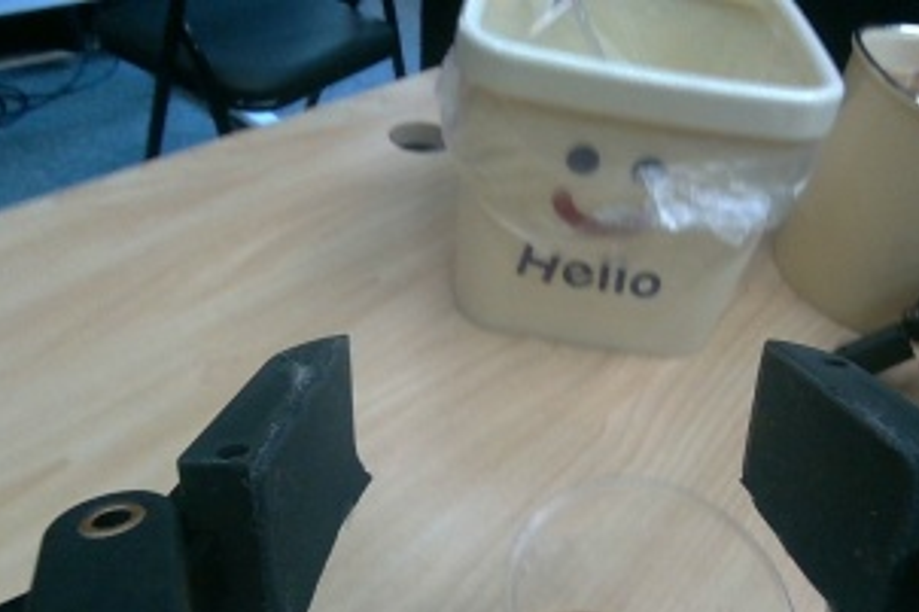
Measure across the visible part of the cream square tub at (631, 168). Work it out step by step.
Real span ≈ 14.5 cm
Edges: (461, 178), (804, 178)
Apparent span = 804 - 461 = 343 px
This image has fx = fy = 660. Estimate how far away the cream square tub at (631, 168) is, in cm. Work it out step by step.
Depth = focal length · real span / apparent span = 660 · 14.5 / 343 = 27.9 cm
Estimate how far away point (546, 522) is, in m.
0.173
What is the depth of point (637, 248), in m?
0.300
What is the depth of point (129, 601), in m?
0.056
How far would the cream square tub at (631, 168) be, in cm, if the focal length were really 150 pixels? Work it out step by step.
Depth = focal length · real span / apparent span = 150 · 14.5 / 343 = 6.3 cm
